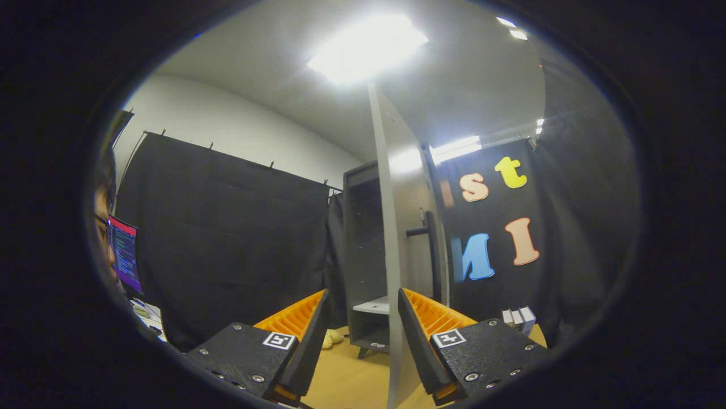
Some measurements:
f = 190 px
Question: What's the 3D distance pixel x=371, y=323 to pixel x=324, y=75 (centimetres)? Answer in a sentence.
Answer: The direct distance between pixel x=371, y=323 and pixel x=324, y=75 works out to 258 cm.

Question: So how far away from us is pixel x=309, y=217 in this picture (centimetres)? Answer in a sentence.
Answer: The z-distance from the camera to pixel x=309, y=217 is 157 cm.

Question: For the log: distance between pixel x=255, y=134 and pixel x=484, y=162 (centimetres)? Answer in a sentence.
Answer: The straight-line distance between pixel x=255, y=134 and pixel x=484, y=162 is 223 cm.

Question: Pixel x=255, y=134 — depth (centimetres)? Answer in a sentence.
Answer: Pixel x=255, y=134 lies at roughly 161 cm from the camera.

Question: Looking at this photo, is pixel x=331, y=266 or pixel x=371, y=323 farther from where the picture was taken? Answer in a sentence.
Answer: Measured from the camera, the farther of pixel x=331, y=266 and pixel x=371, y=323 is pixel x=331, y=266.

